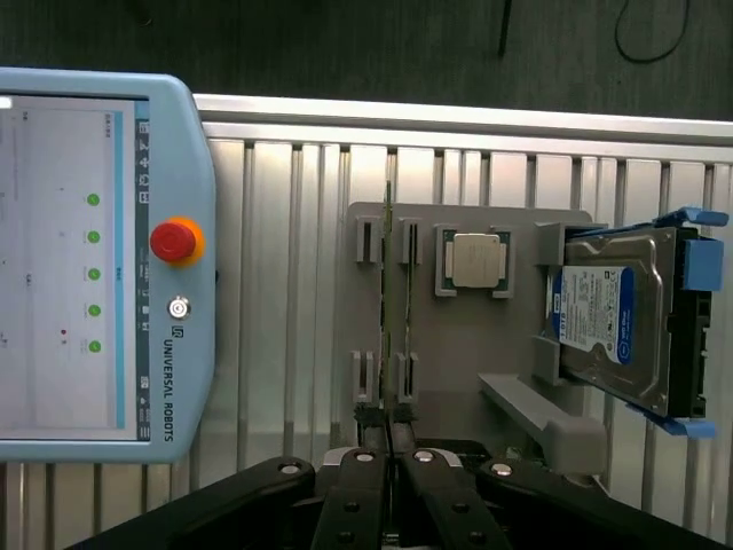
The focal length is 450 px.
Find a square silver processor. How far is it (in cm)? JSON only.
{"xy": [478, 260], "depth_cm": 36.3}
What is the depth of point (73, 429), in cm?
34.9
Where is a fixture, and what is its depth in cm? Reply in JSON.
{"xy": [458, 354], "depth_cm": 37.9}
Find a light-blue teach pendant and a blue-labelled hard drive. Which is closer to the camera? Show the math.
Light-blue teach pendant: at (102, 265), depth ≈ 34.0 cm
Blue-labelled hard drive: at (608, 328), depth ≈ 28.5 cm
Depths: 28.5 < 34.0
Closer: blue-labelled hard drive
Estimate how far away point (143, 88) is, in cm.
32.9
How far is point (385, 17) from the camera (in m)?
1.226
